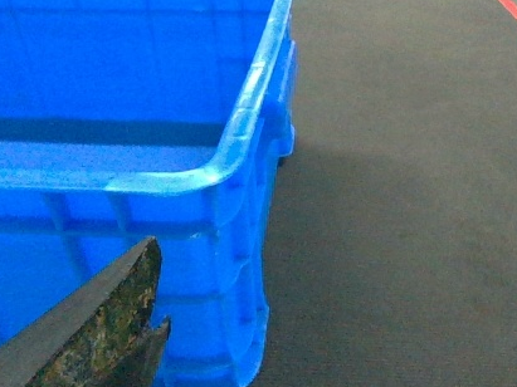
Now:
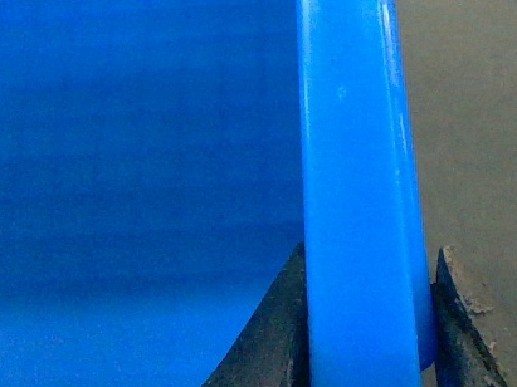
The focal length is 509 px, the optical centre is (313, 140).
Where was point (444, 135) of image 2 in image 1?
[383, 88]
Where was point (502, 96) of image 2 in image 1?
[434, 72]
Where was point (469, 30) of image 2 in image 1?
[419, 37]
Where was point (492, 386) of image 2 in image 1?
on the gripper
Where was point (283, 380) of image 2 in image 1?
on the gripper
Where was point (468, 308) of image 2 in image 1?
on the gripper
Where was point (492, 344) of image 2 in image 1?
on the gripper
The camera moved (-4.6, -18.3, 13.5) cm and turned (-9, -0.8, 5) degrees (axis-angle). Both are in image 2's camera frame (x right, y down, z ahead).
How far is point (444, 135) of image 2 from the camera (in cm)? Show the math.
Same point in image 1: (383, 88)
Lens distortion: small
Corrected for the turn = (383, 88) rotated by (9, 0.8, -5) degrees = (384, -1)
Parallax in y = -1 - 135 = -136 px
Pixels from centre = -1 - 140 = -141 px
Depth = (focal length * move down - pixels from centre * move ahead) / parallax = (509 * (-18.3) - (-141) * 13.5) / (-136) = (-9314.7 - (-1903.5)) / (-136) = -7411.2 / (-136) = 54.5 cm
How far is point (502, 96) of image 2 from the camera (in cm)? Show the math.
Same point in image 1: (434, 72)
Lens distortion: small
Corrected for the turn = (434, 72) rotated by (9, 0.8, -5) degrees = (436, -23)
Parallax in y = -23 - 96 = -119 px
Pixels from centre = -23 - 140 = -163 px
Depth = (focal length * move down - pixels from centre * move ahead) / parallax = (509 * (-18.3) - (-163) * 13.5) / (-119) = (-9314.7 - (-2200.5)) / (-119) = -7114.2 / (-119) = 59.8 cm
